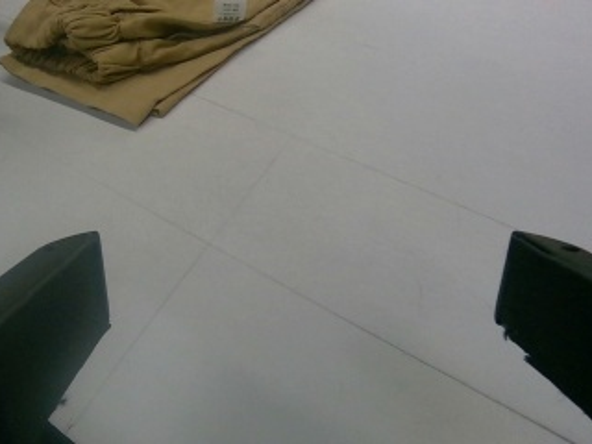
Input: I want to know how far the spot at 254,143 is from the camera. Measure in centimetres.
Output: 25.4 cm, roughly.
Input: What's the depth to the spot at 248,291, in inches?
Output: The camera is 7.9 in from the spot at 248,291.
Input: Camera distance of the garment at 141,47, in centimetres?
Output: I'd say 26.2 cm.
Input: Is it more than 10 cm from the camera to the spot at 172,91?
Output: Yes.
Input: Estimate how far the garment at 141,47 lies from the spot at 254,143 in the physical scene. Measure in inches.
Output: Roughly 4.1 in in a straight line.
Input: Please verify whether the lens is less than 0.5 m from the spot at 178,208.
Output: Yes.
